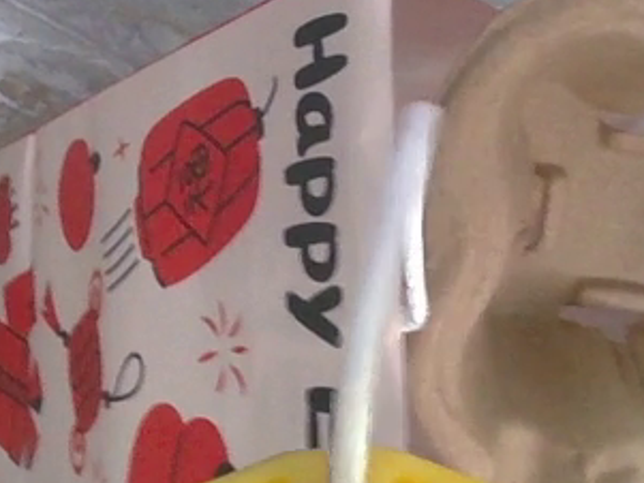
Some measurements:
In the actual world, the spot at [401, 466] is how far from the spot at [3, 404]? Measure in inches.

10.5 in

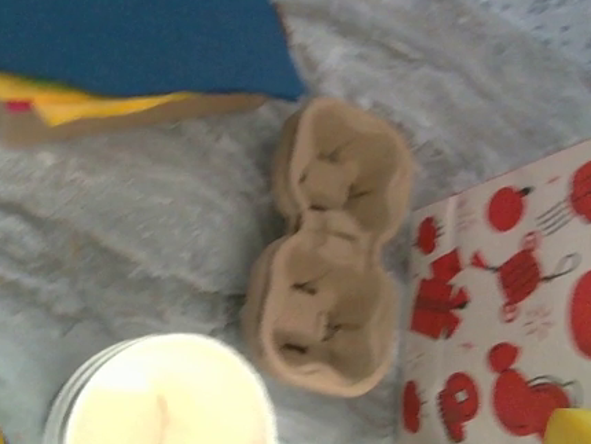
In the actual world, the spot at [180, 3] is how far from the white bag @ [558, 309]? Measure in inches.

12.2 in

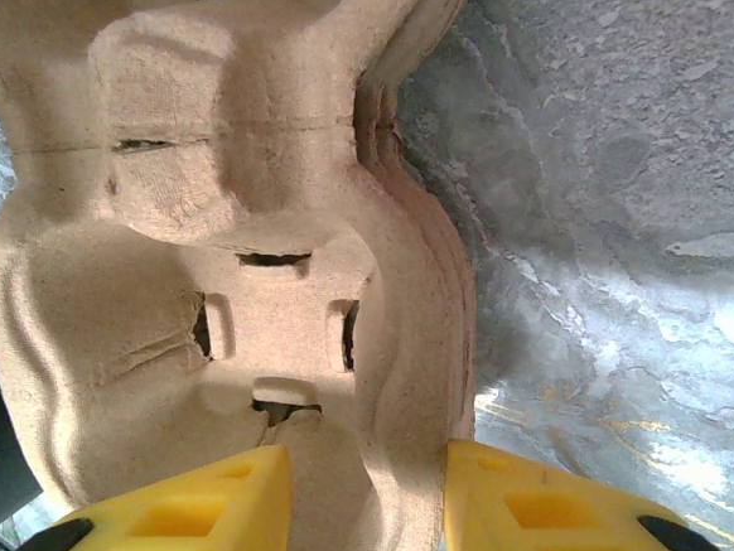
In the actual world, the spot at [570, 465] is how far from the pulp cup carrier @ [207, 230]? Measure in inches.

4.8 in

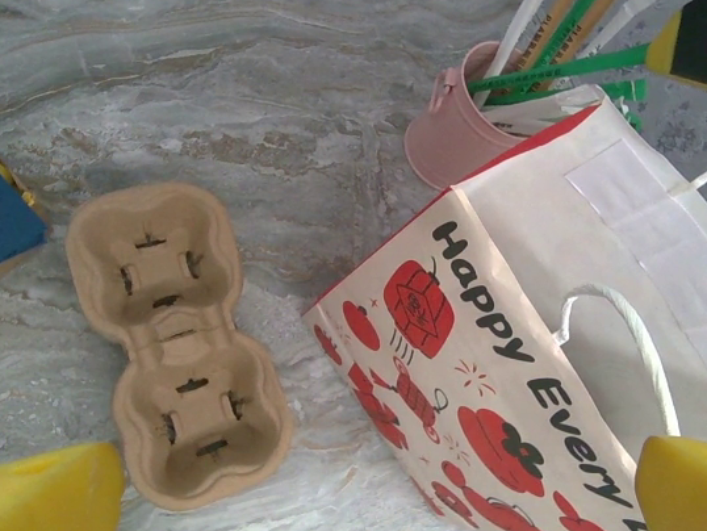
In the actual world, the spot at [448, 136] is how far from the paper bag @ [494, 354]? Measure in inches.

11.1 in

